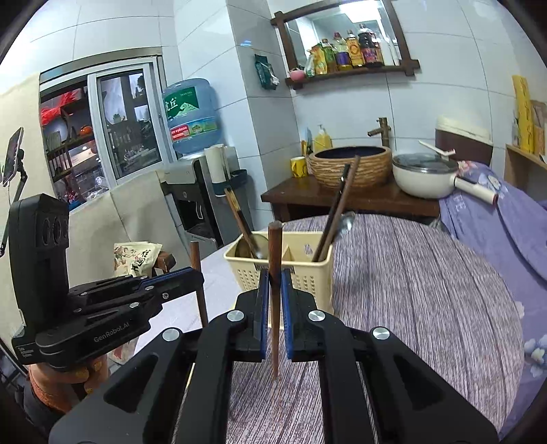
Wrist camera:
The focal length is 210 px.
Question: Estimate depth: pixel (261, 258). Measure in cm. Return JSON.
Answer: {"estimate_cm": 32.5}

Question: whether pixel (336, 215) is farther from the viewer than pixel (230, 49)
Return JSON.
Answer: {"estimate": false}

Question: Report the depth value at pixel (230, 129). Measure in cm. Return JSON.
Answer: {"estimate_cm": 101.7}

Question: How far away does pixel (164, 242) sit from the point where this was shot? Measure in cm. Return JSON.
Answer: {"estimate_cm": 112.3}

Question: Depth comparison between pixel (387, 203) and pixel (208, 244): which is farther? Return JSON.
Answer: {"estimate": "pixel (208, 244)"}

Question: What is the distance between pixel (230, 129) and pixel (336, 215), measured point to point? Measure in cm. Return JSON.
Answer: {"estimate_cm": 95.5}

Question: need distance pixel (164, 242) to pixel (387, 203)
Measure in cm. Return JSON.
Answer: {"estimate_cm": 115.3}

